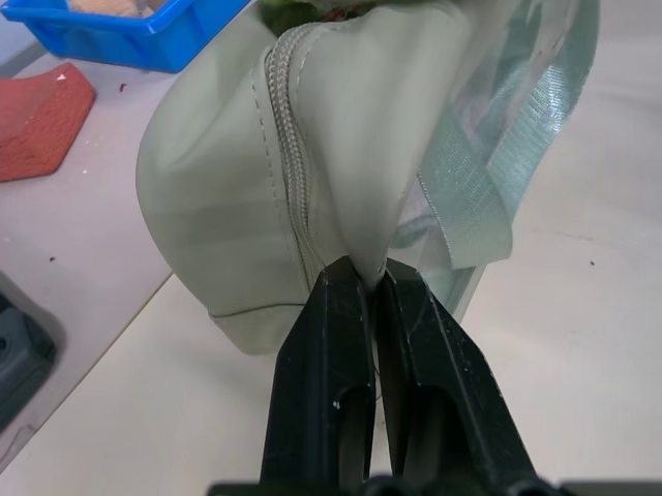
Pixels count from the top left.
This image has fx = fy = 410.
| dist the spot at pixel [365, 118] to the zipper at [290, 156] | 1 in |
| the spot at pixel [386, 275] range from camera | 3 in |
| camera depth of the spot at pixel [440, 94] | 4 in |
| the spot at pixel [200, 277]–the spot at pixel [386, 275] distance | 3 in |
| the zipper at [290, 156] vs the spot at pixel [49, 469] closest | the zipper at [290, 156] |
